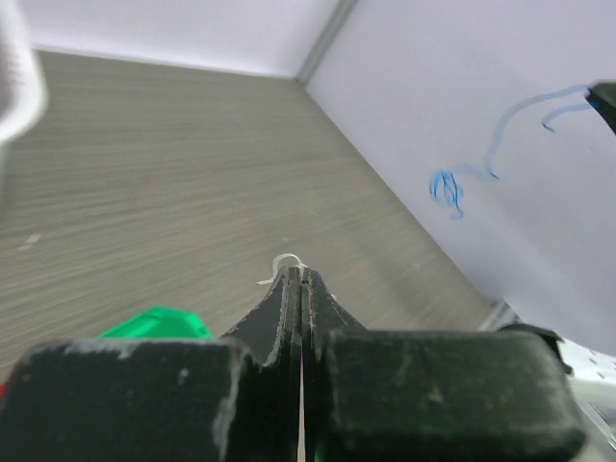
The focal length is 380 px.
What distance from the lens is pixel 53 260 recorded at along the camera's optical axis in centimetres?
36.6

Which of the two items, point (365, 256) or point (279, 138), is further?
point (279, 138)

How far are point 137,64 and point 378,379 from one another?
2.437ft

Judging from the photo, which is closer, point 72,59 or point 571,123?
point 72,59

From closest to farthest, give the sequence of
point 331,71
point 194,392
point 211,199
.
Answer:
1. point 194,392
2. point 211,199
3. point 331,71

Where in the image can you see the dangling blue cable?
(449, 188)

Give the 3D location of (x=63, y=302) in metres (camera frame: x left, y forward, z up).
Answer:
(0.228, 0.346, -0.065)

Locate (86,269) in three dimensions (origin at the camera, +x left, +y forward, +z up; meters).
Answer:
(0.225, 0.378, -0.036)

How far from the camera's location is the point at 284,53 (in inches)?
35.19

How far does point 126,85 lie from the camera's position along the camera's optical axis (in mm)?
591

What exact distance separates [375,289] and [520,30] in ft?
1.767

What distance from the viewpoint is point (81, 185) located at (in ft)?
1.427

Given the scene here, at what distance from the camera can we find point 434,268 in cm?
73.2

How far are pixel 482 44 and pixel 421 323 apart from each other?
54.1cm

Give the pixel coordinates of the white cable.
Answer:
(285, 256)

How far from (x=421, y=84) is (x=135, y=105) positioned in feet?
1.869

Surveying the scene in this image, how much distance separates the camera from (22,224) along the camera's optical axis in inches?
14.62

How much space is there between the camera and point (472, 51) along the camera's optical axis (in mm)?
731

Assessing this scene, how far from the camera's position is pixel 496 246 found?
0.779 meters
